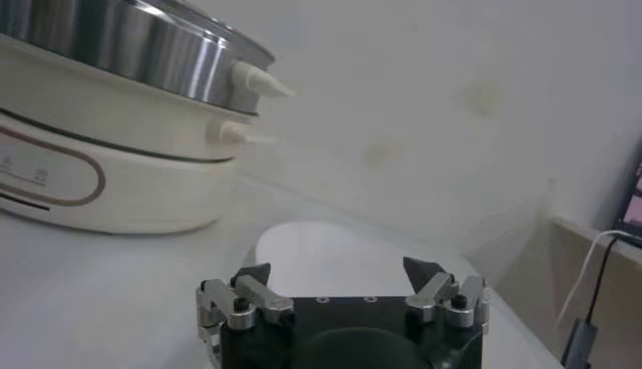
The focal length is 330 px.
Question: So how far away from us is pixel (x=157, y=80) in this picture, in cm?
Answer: 27.9

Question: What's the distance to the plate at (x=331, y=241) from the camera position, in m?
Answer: 0.471

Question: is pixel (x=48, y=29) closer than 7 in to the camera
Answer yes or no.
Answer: No.

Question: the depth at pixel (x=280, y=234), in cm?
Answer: 41.1

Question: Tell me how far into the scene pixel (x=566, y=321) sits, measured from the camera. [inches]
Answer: 22.2

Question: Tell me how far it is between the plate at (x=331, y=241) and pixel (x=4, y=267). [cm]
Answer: 33.7

